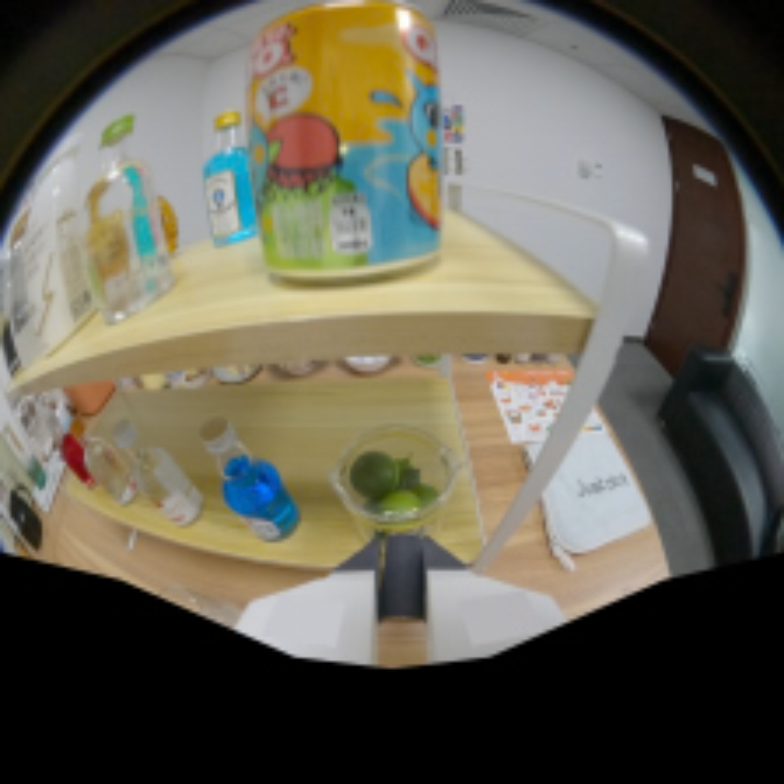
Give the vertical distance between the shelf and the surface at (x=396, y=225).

1.5cm.

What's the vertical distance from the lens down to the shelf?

3.0cm.

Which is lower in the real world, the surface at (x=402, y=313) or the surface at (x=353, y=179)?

The surface at (x=402, y=313).

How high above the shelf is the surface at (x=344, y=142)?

3.7cm.

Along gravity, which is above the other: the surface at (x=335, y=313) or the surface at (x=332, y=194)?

The surface at (x=332, y=194).

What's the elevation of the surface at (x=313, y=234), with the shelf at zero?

1.5cm.

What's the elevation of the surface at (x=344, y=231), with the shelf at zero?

1.5cm.

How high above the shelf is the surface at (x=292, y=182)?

2.9cm.

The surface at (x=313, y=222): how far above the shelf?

1.8cm.

